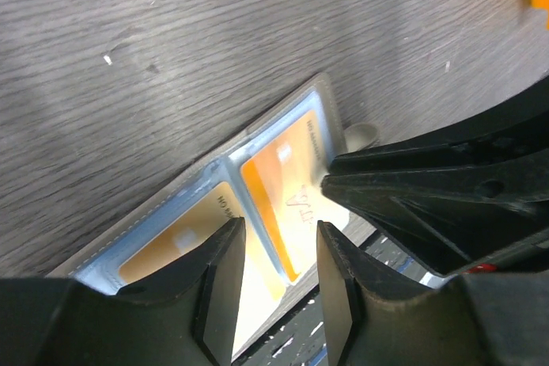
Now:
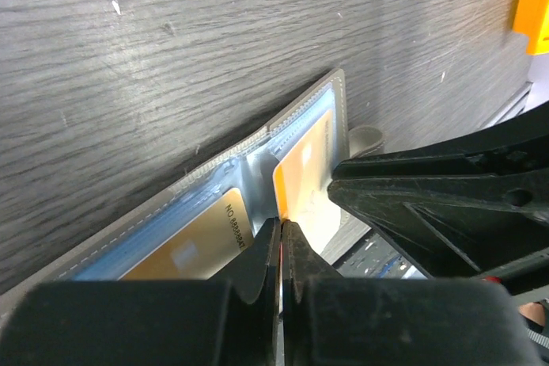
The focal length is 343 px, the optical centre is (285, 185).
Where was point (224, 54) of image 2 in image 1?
[206, 81]
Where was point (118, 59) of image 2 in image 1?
[114, 99]
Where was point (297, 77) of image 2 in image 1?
[281, 90]
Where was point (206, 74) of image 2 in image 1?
[192, 100]
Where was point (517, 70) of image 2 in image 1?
[547, 46]
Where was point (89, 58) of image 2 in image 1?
[91, 102]
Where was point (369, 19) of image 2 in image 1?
[349, 26]
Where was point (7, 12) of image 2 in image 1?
[26, 78]
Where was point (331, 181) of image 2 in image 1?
[325, 175]
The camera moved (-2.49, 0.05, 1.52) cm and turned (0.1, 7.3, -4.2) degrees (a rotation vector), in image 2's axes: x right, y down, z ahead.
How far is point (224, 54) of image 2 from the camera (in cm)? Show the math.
In image 1: (206, 81)
Lens distortion: small
Without the rotation = (206, 81) rotated by (-0.1, -7.3, 4.2) degrees = (167, 70)
Shift in x = 167 − 224 = -57 px
Pixels from centre = 167 − 285 = -118 px
Depth = (focal length × move right − pixels from centre × move ahead) ÷ shift = (343 × (-2.49) − (-118) × 1.52) ÷ (-57) = (-854.07 − (-179.36)) ÷ (-57) = -674.71 ÷ (-57) = 11.8 cm
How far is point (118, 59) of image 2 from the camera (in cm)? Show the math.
In image 1: (114, 99)
Lens distortion: small
Without the rotation = (114, 99) rotated by (-0.1, -7.3, 4.2) degrees = (63, 78)
Shift in x = 63 − 118 = -55 px
Pixels from centre = 63 − 285 = -222 px
Depth = (focal length × move right − pixels from centre × move ahead) ÷ shift = (343 × (-2.49) − (-222) × 1.52) ÷ (-55) = (-854.07 − (-337.44)) ÷ (-55) = -516.63 ÷ (-55) = 9.4 cm
